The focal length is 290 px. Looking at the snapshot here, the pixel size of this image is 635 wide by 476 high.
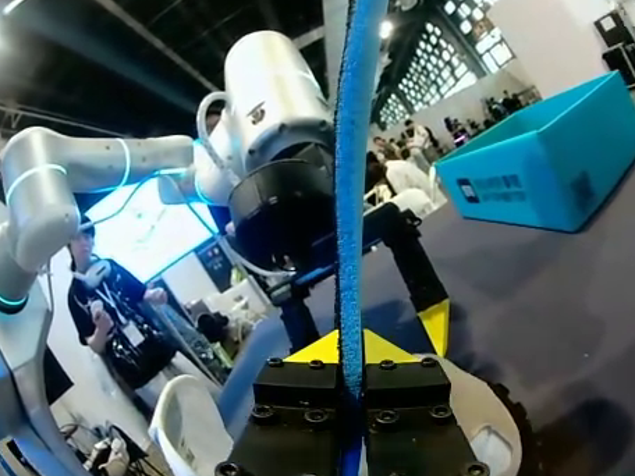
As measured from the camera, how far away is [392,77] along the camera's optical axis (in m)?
7.27

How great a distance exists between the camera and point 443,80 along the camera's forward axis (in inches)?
250.05

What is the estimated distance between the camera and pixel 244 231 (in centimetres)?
17.5

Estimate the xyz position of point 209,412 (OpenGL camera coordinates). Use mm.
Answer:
(-65, -100, -139)

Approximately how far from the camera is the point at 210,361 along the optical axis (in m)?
2.38

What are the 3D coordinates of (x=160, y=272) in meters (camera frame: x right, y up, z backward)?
(-1.049, -0.233, -1.749)

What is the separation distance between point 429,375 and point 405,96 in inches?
333.29

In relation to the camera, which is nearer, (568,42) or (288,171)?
(288,171)

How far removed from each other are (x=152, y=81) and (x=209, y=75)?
145.2 cm

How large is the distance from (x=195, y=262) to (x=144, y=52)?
12.492 feet

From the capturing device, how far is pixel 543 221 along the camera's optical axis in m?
0.32

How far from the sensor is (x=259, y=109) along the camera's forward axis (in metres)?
0.24

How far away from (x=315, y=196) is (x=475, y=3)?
7415 millimetres

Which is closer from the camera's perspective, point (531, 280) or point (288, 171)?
point (288, 171)

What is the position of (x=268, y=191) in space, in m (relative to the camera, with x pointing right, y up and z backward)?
(-0.028, 0.026, -0.164)

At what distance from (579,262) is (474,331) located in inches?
5.71

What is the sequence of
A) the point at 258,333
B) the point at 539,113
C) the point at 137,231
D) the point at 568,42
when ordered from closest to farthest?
the point at 539,113
the point at 258,333
the point at 137,231
the point at 568,42

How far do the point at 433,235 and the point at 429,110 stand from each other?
7.30 m

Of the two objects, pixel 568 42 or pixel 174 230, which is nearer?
pixel 174 230

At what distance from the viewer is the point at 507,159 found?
334 millimetres

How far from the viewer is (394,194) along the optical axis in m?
2.12

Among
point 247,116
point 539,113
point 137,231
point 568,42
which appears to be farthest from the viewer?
point 568,42

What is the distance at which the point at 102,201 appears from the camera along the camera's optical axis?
1.62m
